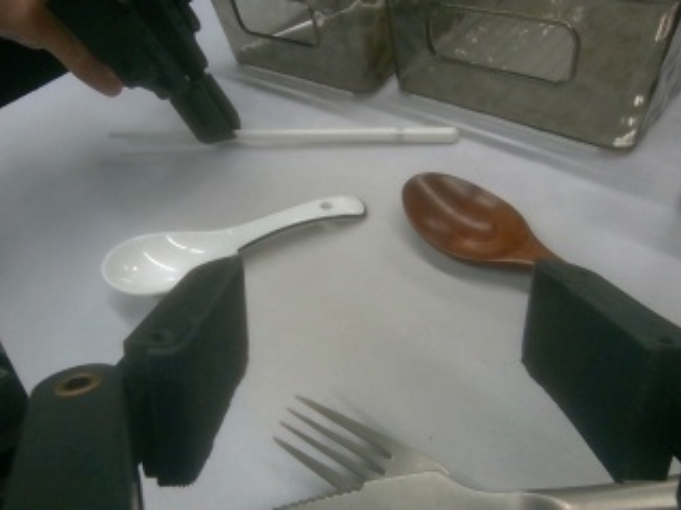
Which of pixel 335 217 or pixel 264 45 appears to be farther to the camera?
pixel 264 45

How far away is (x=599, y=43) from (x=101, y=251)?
280 millimetres

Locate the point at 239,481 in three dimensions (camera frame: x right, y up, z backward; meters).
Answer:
(-0.037, -0.084, -0.171)

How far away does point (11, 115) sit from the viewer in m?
0.421

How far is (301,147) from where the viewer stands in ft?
0.967

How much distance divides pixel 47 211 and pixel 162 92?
0.126 m

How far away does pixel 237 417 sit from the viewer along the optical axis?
0.187m

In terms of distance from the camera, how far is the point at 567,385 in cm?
8.5

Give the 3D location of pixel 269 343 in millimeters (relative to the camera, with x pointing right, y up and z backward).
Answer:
(-32, -39, -206)

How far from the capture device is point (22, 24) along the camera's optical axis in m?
0.233

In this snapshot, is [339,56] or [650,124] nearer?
[650,124]

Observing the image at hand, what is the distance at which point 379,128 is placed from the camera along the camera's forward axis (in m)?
0.285

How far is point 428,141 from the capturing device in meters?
0.270

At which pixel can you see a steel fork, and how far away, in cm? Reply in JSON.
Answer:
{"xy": [373, 455], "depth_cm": 16.4}

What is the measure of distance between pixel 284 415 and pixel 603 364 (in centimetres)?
13.4

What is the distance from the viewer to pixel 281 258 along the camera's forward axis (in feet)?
0.779

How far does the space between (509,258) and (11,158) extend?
38.7cm

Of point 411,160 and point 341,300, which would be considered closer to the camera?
point 341,300
